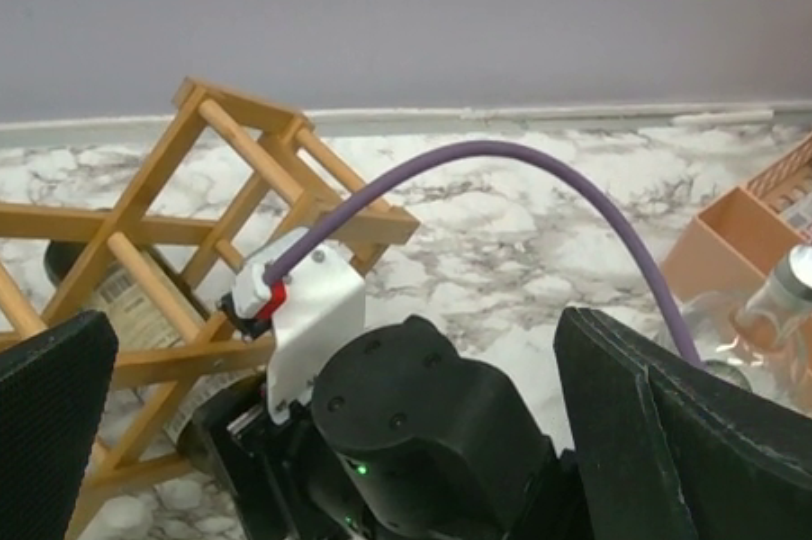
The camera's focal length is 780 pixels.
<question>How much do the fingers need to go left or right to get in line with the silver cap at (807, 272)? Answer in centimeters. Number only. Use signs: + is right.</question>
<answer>+25.0</answer>
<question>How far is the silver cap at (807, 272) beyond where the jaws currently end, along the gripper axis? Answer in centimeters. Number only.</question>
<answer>17.4</answer>
